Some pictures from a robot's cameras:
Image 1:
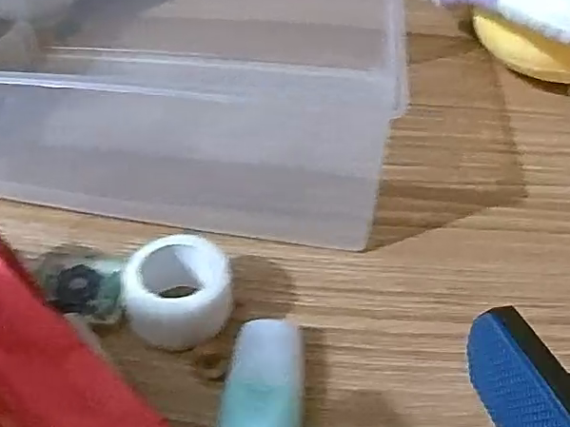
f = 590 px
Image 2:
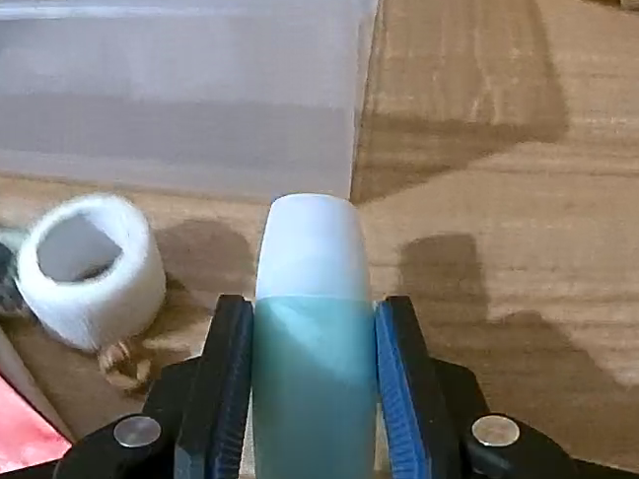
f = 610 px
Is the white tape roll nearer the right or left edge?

left

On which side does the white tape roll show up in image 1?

left

